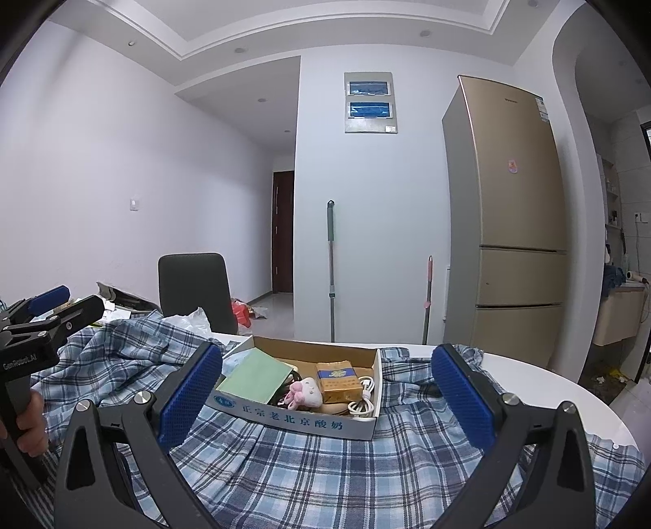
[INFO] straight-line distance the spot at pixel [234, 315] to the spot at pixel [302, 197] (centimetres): 80.2
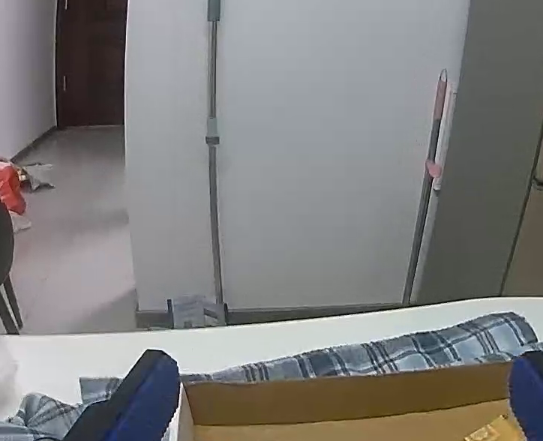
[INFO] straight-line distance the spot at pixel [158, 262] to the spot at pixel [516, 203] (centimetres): 103.6
